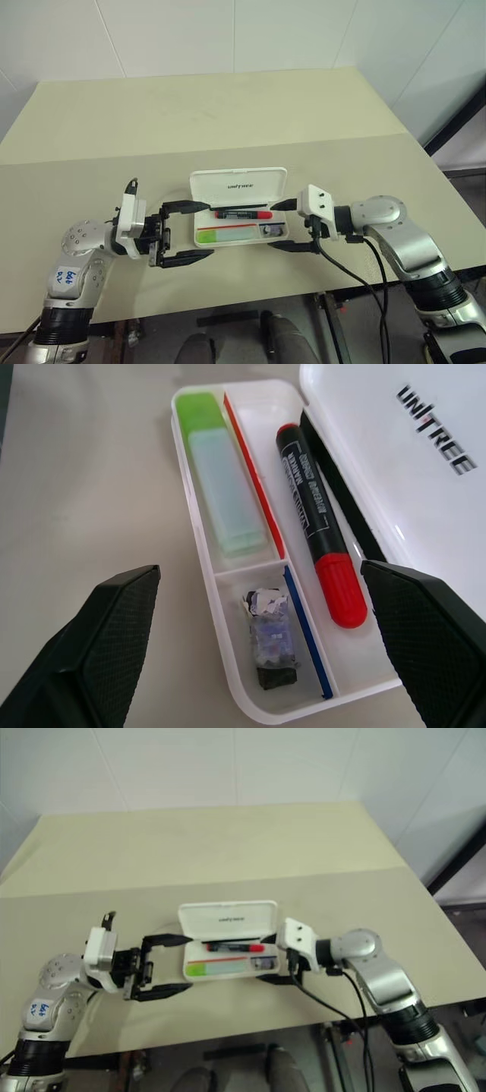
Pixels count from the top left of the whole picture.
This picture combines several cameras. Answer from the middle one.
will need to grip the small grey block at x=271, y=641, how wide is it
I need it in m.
0.016m
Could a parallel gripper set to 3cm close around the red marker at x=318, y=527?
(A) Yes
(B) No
A
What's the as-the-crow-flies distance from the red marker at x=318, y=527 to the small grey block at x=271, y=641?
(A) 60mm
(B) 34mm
A
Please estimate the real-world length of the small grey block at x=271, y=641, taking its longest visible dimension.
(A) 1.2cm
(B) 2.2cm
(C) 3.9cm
C
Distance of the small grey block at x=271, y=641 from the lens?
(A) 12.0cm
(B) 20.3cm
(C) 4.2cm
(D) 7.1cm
A
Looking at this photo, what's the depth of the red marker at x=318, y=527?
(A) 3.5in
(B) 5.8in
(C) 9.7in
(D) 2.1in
B
